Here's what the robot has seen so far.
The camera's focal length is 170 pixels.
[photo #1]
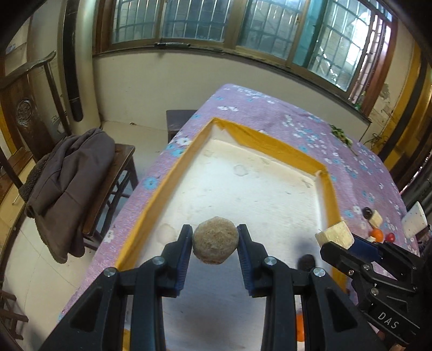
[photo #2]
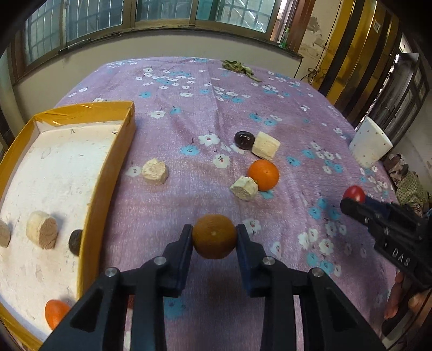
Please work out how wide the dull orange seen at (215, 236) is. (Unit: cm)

About 2.9cm

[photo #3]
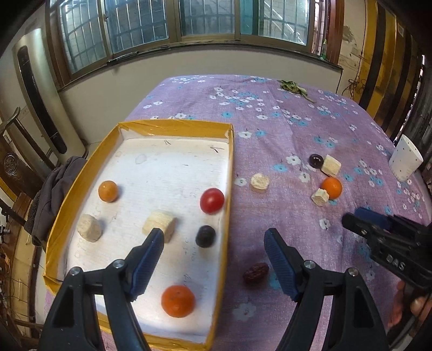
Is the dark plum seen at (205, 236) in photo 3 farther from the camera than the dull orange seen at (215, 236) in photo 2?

Yes

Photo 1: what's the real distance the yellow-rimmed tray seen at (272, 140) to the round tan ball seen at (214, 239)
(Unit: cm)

About 22.2cm

